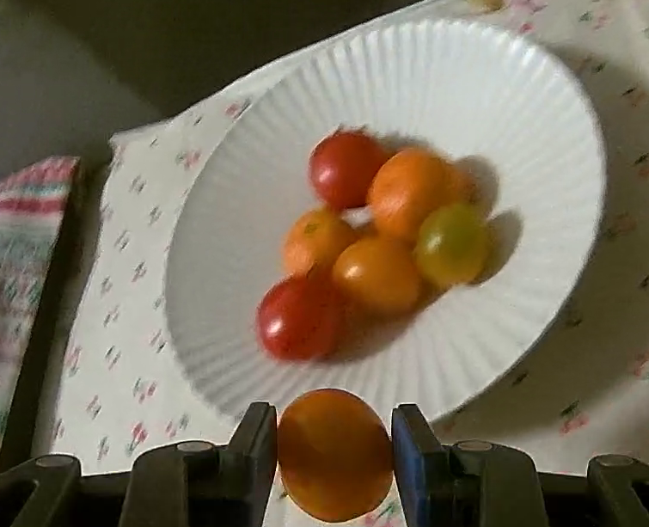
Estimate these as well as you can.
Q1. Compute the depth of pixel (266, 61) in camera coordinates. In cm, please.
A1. Around 57.3 centimeters.

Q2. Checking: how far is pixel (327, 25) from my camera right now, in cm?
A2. About 72.3 centimeters from the camera.

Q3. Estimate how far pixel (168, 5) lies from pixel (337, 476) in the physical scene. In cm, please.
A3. 42.5 centimeters or so.

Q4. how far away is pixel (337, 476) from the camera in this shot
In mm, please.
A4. About 134 millimeters from the camera.

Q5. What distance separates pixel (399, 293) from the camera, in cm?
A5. 25.5 centimeters.

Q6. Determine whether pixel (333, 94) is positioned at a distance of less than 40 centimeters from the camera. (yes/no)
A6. yes

